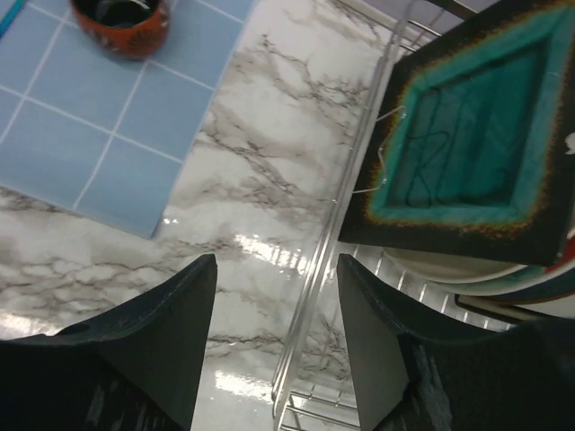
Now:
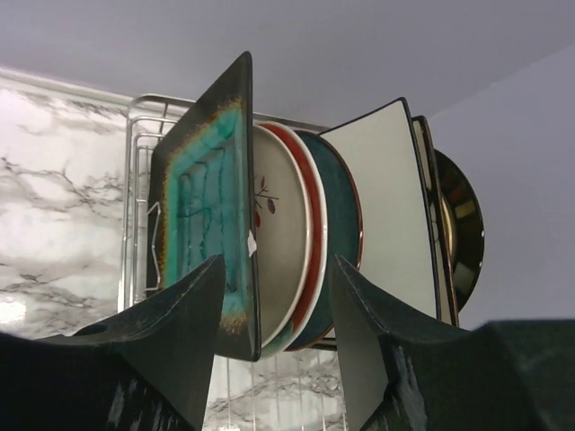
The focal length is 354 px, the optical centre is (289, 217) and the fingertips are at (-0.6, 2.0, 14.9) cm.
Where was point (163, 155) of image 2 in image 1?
[408, 69]
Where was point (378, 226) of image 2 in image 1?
out of view
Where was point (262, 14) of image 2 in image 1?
out of view
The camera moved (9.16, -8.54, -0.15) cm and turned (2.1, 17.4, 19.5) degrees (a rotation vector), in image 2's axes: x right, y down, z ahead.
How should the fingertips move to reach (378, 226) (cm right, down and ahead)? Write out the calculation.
In image 1: out of view, so can't triangulate
Estimated depth ≈ 32.4 cm
Right of the camera = (x − centre x) × depth ÷ focal length = (378 − 289) × 32.4 ÷ 354 = 8.1 cm
Down from the camera = (y − centre y) × depth ÷ focal length = (226 − 217) × 32.4 ÷ 354 = 0.8 cm
From the fingertips = (right, down, depth) − fingertips = (8.1, 0.8, 32.4) − (-0.6, 2.0, 14.9) = (8.7, -1.2, 17.5) cm
Between the fingers? no
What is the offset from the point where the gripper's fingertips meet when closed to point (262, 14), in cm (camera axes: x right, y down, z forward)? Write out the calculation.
In image 1: out of view, so can't triangulate
Estimated depth ≈ 32.1 cm
Right of the camera ≈ -2.5 cm
Down from the camera ≈ -18.6 cm
From the fingertips = (right, down, depth) − fingertips = (-2.5, -18.6, 32.1) − (-0.6, 2.0, 14.9) = (-1.9, -20.6, 17.2) cm
Between the fingers? no
